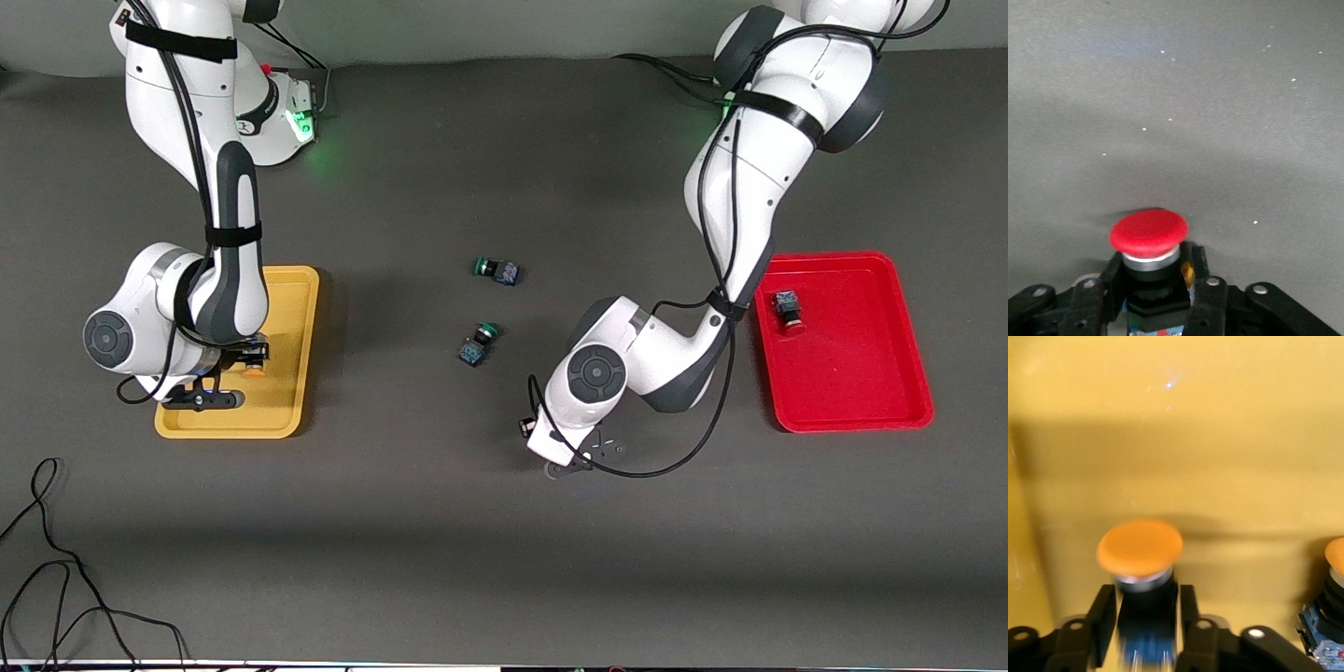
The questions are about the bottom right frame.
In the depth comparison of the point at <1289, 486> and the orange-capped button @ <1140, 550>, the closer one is the orange-capped button @ <1140, 550>.
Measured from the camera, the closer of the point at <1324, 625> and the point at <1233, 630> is the point at <1324, 625>.
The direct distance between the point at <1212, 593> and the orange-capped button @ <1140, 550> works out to 8.6 cm.
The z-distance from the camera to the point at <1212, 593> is 19.4 cm.
